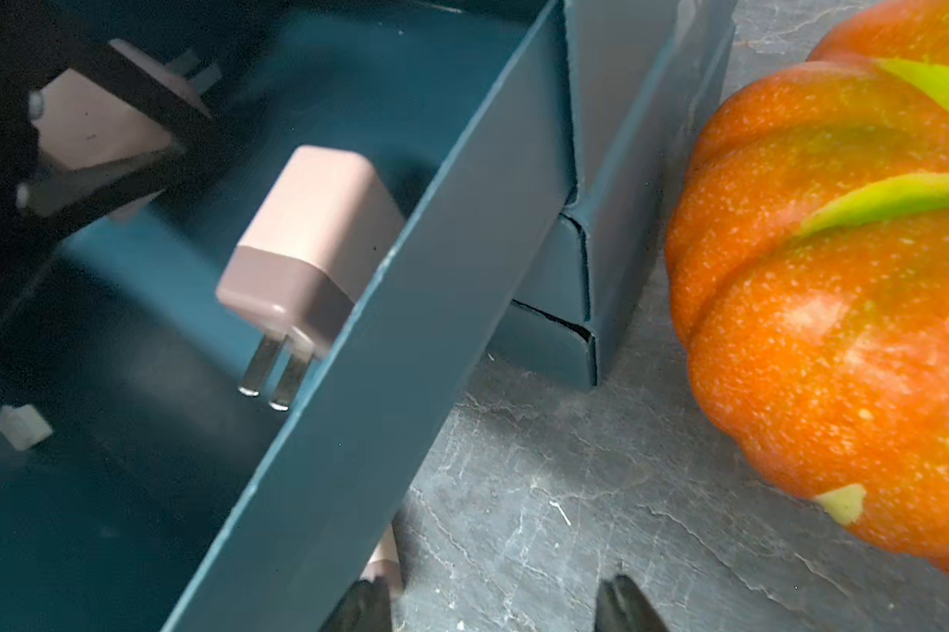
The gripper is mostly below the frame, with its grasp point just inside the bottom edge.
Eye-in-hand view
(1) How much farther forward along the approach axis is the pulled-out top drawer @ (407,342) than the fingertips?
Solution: approx. 0.030 meters
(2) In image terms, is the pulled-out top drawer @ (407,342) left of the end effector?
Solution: yes
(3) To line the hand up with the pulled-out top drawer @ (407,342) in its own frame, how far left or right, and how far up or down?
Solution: 0.018 meters left / 0.034 meters up
